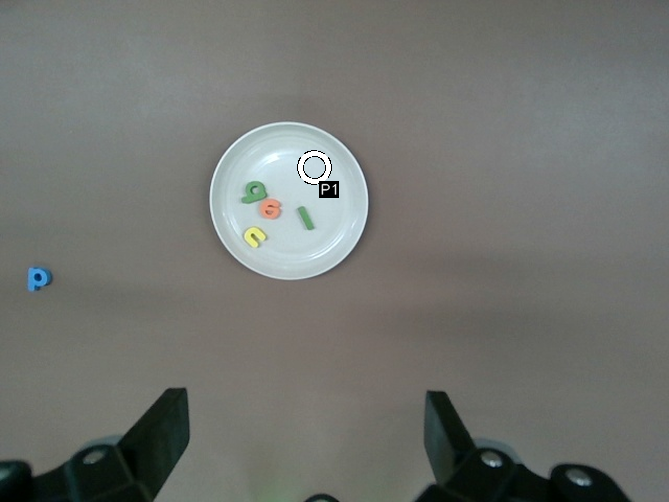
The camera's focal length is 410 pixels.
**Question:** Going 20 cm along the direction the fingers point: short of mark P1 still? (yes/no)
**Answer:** yes

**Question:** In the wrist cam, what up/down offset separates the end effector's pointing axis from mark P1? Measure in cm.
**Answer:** 12.6 up

